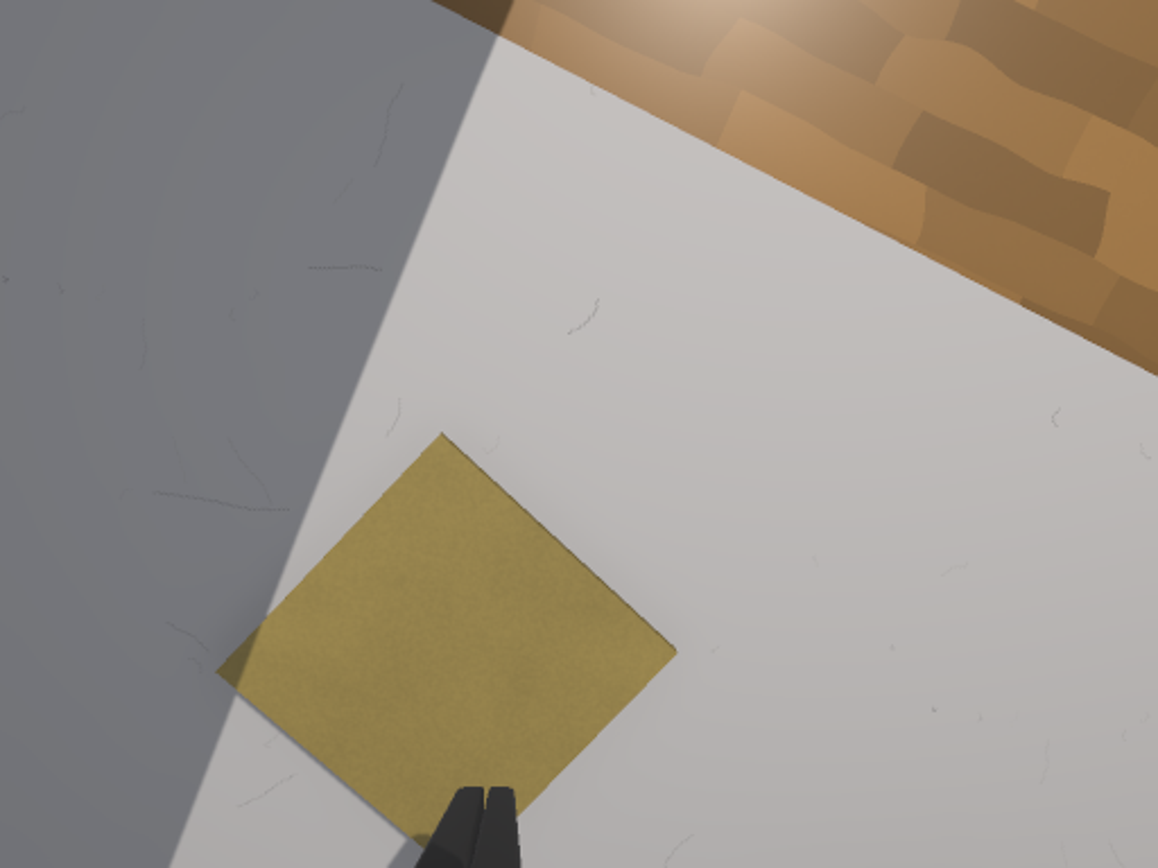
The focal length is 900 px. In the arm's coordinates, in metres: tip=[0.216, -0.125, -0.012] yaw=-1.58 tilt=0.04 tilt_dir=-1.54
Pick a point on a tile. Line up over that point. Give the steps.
Tile: at (446, 647)
Going straight down, the gripper lands at: (498, 688)
Gap right in the image ~ -0.008 m
Gap up in the image ~ 0.007 m
Image right, in the arm's axes = (cos(yaw), sin(yaw)) = (cos(-1.58), sin(-1.58)) = (-0.009, -1.000)
Image up, in the arm's axes = (-sin(yaw), cos(yaw)) = (1.000, -0.009)
Move = gap right * image right + gap up * image up = -0.008 * (-0.009, -1.000) + 0.007 * (1.000, -0.009) = (0.007, 0.008) m
Target = tip + move = (0.216, -0.125) + (0.007, 0.008) = (0.223, -0.117) m
Distance to move = sqrt(0.007**2 + 0.008**2) = 0.011 m
Lined up already (within 0.02 m)? 0.011 < 0.02, so yes
